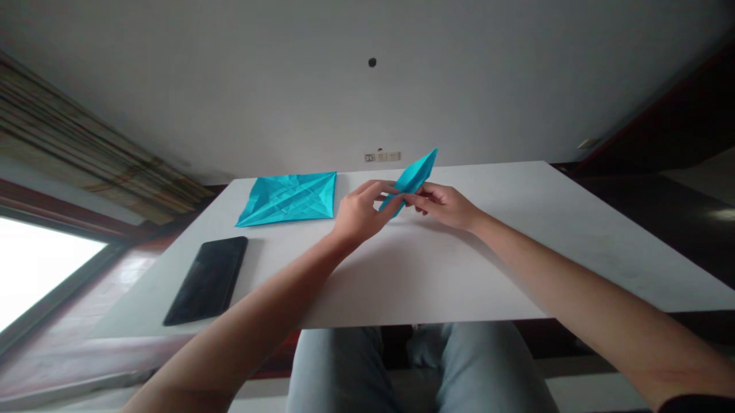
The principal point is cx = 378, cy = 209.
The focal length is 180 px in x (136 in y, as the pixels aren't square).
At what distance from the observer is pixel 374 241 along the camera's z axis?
321 mm

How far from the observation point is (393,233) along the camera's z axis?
0.334 metres

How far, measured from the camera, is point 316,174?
501 mm

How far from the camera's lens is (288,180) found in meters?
0.478

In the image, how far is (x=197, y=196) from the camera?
4.840 ft

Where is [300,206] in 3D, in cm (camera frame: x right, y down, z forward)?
(-18.3, -1.0, 41.5)

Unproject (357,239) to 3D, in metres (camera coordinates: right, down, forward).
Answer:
(-0.031, 0.056, 0.254)

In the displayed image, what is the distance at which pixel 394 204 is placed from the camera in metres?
0.276

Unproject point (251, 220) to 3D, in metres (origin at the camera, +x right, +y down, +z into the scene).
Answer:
(-0.273, 0.030, 0.380)

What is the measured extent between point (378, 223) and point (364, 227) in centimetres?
2.4

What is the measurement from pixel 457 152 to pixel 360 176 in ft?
3.529

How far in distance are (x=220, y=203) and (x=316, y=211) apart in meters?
0.261

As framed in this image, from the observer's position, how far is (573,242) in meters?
0.299

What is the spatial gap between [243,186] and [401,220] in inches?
17.53

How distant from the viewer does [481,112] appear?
4.052ft

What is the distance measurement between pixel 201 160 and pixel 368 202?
165.1 cm

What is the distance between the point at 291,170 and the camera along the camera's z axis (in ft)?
4.413
